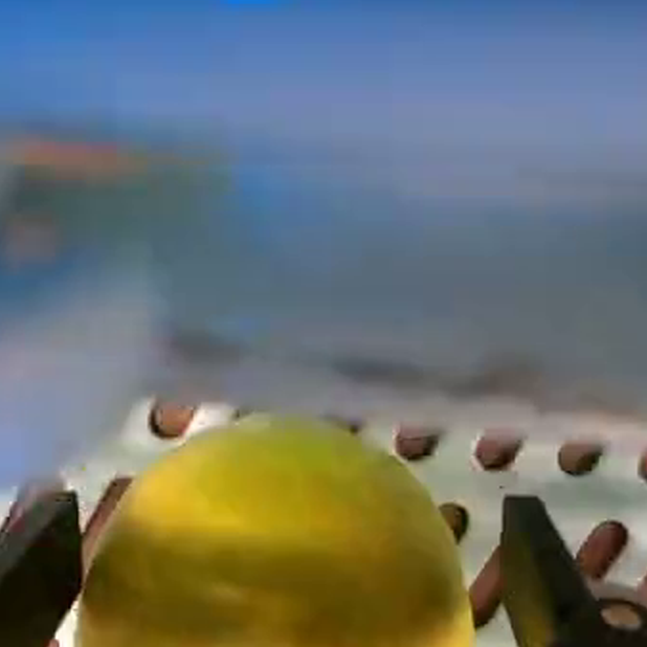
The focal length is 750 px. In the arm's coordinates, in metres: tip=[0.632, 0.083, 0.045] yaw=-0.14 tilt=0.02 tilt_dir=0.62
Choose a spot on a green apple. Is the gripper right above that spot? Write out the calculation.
Green apple: at (272, 575)
Where the gripper would land: (295, 507)
Offset right in the image ~ -0.002 m
Offset up in the image ~ 0.002 m
Image right, in the arm's axes = (cos(yaw), sin(yaw)) = (cos(-0.14), sin(-0.14)) = (0.990, -0.140)
Image up, in the arm's axes = (-sin(yaw), cos(yaw)) = (0.140, 0.990)
Move = offset right * image right + offset up * image up = -0.002 * (0.990, -0.140) + 0.002 * (0.140, 0.990) = (-0.002, 0.002) m
Goal = tip + move = (0.632, 0.083) + (-0.002, 0.002) = (0.630, 0.085) m
Distance to move = sqrt((-0.002)**2 + 0.002**2) = 0.003 m
Lined up (within 0.02 m)? 0.003 < 0.02, so yes
